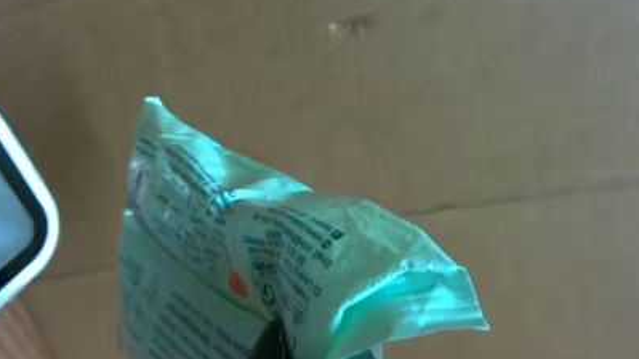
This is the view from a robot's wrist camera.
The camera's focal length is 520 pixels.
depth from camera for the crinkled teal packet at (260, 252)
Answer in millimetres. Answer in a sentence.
The distance between the lens and the crinkled teal packet at (260, 252) is 102 mm.

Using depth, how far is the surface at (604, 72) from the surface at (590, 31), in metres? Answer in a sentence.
The surface at (590, 31) lies at a distance from the surface at (604, 72) of about 0.021 m.

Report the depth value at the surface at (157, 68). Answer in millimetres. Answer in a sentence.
The camera is separated from the surface at (157, 68) by 261 mm.

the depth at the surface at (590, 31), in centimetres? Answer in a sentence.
From the viewpoint of this photo, the surface at (590, 31) is 23.0 cm away.

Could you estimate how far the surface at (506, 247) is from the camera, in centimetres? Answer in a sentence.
The surface at (506, 247) sits 27.6 cm from the camera.

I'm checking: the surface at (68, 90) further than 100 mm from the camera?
Yes.

